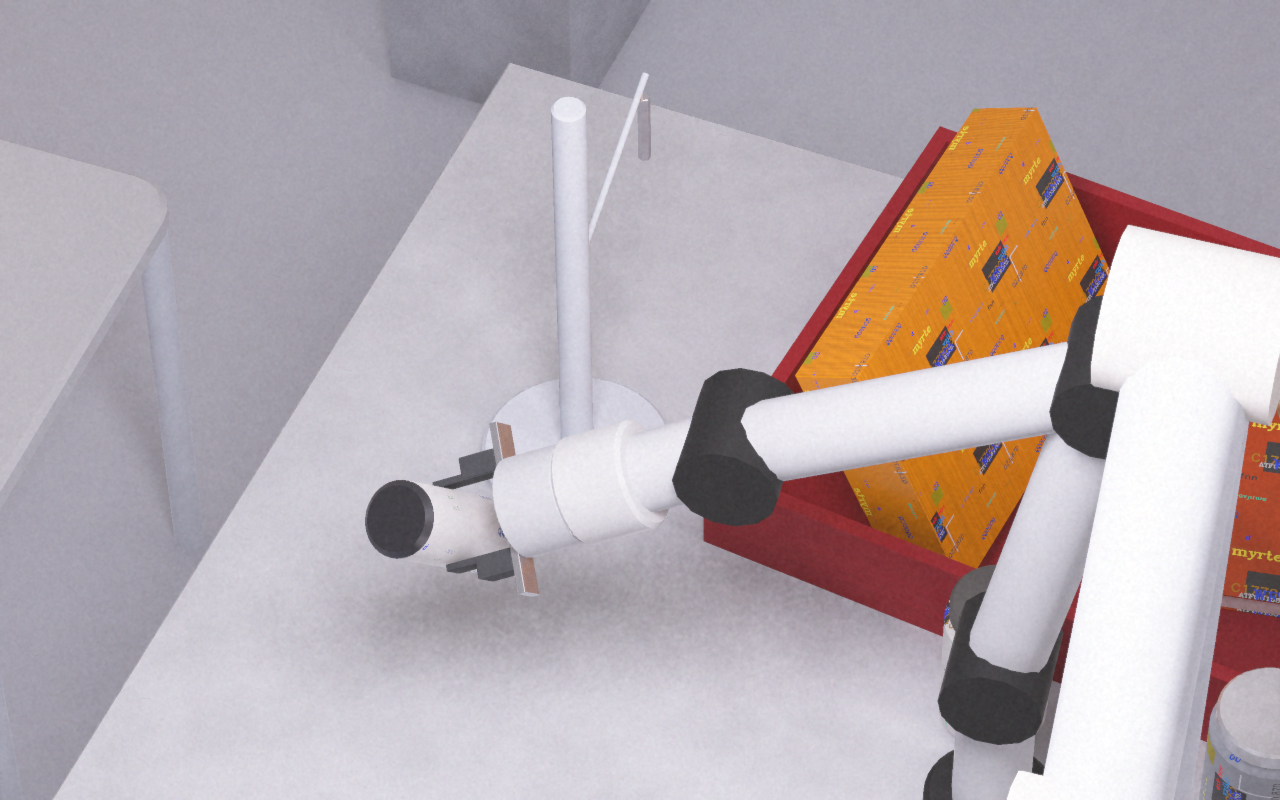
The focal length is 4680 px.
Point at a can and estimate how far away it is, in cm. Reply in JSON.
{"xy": [432, 524], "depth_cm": 311.9}
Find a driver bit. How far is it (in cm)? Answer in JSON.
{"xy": [644, 128], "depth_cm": 342.9}
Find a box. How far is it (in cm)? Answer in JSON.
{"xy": [962, 299], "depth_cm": 337.6}
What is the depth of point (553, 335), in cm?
358.9
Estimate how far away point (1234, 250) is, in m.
2.690
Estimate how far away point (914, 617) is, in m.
3.393
